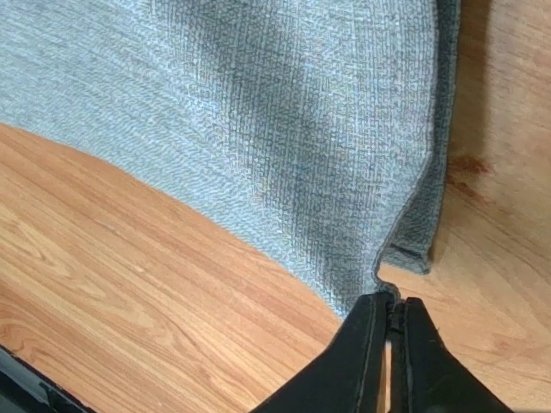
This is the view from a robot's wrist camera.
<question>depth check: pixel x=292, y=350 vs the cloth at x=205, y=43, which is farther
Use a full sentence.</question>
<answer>Checking pixel x=292, y=350 against the cloth at x=205, y=43, the farther from the camera turns out to be pixel x=292, y=350.</answer>
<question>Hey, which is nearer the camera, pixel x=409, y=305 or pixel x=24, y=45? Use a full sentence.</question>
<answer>The nearer to the camera, of pixel x=409, y=305 and pixel x=24, y=45, is pixel x=409, y=305.</answer>
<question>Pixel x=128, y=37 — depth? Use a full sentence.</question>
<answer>The range from the camera to pixel x=128, y=37 is 20.5 cm.</answer>
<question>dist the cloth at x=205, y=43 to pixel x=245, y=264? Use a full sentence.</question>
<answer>From the cloth at x=205, y=43 to pixel x=245, y=264 it is 7.3 cm.</answer>
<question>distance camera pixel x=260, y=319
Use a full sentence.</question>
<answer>The camera is separated from pixel x=260, y=319 by 22.6 cm.</answer>
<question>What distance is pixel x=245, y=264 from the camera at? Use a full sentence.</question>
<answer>Along the camera's viewing axis, pixel x=245, y=264 is 21.8 cm out.</answer>
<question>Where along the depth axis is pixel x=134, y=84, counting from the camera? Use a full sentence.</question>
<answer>The depth of pixel x=134, y=84 is 21.3 cm.</answer>
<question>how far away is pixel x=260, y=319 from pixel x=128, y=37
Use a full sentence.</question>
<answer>distance from pixel x=128, y=37 to pixel x=260, y=319 is roughly 10.0 cm</answer>
